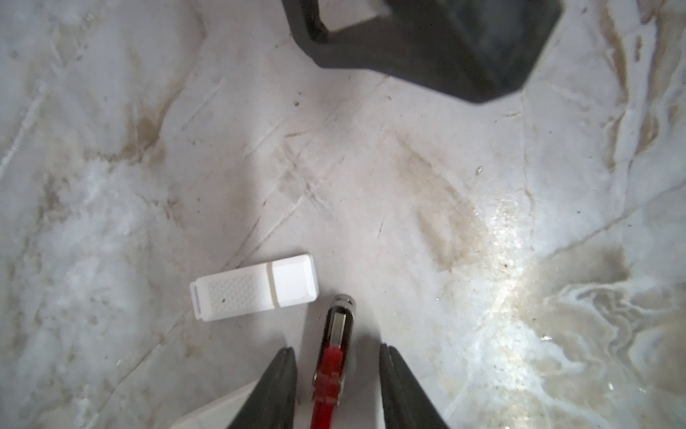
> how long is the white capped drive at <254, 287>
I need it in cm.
5.4 cm
